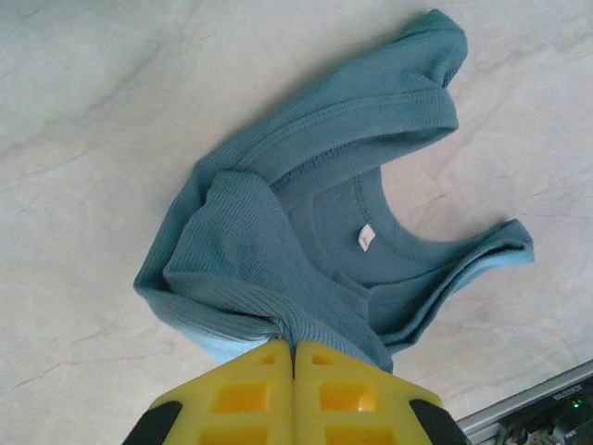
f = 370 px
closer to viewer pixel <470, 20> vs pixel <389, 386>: pixel <389, 386>
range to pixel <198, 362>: 9.5 inches
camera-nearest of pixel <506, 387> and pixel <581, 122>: pixel <581, 122>
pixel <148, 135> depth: 6.9 inches
